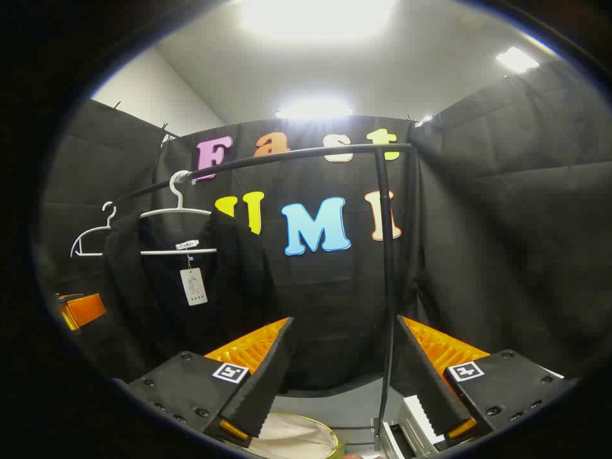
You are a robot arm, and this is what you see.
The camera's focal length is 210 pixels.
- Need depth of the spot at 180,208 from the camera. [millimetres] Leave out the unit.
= 373
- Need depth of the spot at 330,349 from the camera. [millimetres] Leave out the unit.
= 944
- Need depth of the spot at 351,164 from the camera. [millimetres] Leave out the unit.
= 1110
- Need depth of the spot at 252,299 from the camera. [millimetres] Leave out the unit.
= 406
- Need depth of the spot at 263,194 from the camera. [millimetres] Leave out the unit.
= 1117
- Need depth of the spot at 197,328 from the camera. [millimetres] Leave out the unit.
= 367
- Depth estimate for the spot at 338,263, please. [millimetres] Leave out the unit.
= 1020
